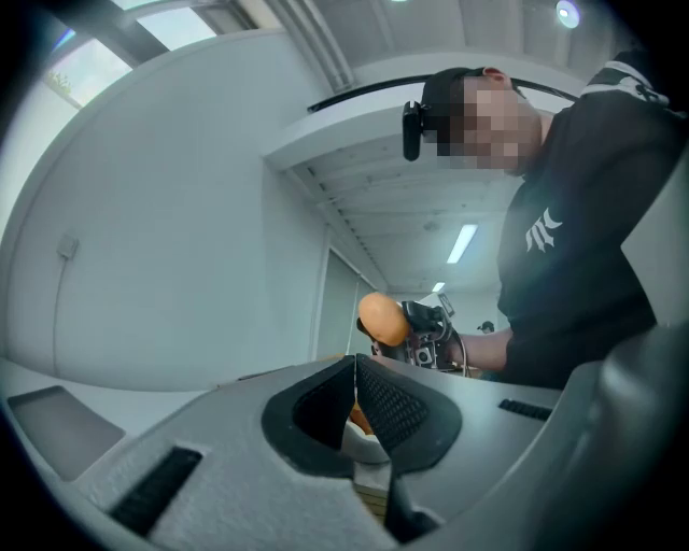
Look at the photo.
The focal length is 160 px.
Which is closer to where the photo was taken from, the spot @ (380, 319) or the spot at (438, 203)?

The spot @ (380, 319)

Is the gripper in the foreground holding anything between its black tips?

No, its black tips are close together with nothing visibly held between them.

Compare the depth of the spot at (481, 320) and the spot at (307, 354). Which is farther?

The spot at (481, 320)

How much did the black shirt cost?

Can't tell from the photo

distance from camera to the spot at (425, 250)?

2.47 m

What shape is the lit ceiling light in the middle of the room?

A long, thin rectangle

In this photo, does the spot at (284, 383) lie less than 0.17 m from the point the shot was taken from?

Yes

